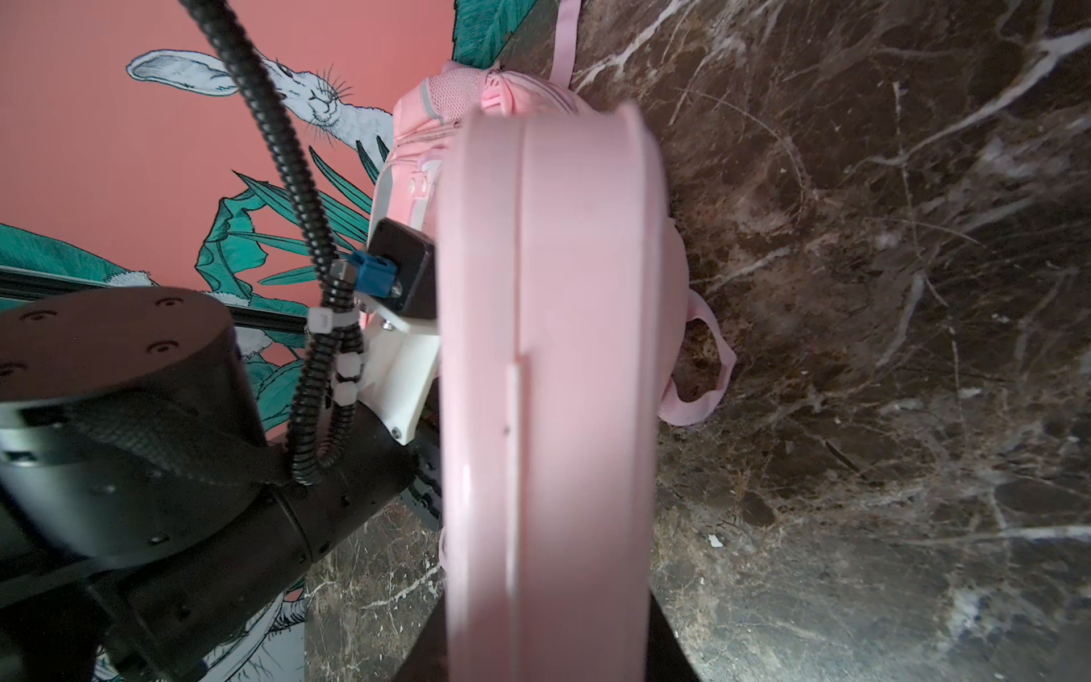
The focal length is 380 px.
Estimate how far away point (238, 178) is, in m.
0.54
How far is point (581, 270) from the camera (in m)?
0.05
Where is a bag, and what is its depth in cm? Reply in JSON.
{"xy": [467, 91], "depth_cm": 35.2}
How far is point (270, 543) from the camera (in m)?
0.15
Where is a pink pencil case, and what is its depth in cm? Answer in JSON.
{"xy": [562, 287], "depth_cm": 5.3}
